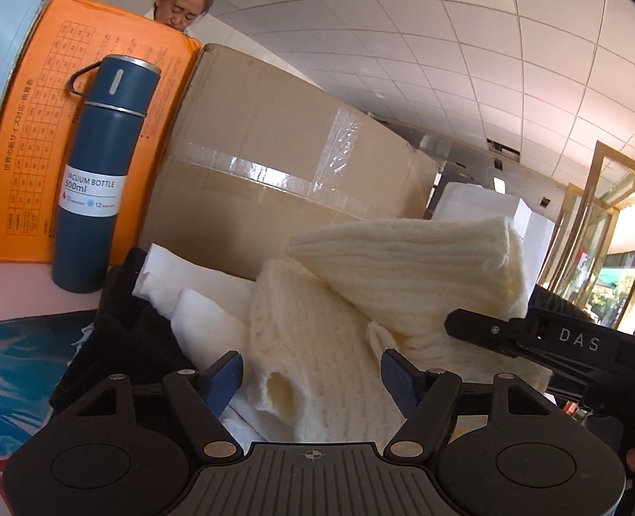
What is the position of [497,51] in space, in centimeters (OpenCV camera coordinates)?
(154.4, -181.7, 199.5)

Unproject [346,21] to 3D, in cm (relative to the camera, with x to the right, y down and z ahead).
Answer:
(29.6, -245.0, 261.7)

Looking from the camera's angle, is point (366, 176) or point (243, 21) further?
point (243, 21)

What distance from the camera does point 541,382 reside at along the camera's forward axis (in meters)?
0.134

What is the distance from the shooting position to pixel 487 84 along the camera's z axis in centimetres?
263.2

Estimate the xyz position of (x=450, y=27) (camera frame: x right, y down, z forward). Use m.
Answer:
(1.129, -1.993, 2.027)

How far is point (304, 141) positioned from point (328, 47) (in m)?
3.920

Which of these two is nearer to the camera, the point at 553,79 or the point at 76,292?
the point at 76,292

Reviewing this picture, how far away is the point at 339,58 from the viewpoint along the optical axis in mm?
3625

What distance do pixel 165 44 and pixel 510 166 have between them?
18.178 ft

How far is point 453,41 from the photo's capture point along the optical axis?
2205 mm

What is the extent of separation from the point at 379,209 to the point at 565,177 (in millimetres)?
4910

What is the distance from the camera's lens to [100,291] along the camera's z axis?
264 millimetres

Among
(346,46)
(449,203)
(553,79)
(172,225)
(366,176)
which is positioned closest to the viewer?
(172,225)

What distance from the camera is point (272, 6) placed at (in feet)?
8.637

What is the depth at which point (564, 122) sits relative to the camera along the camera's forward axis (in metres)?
2.356

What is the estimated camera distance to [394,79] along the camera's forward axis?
3.642m

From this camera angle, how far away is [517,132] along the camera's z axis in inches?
130.60

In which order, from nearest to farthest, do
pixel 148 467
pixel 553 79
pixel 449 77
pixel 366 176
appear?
pixel 148 467, pixel 366 176, pixel 553 79, pixel 449 77

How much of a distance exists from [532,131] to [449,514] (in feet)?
14.003

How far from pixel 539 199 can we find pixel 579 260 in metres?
1.670

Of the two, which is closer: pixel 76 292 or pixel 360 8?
pixel 76 292

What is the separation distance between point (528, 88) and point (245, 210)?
3.247 metres
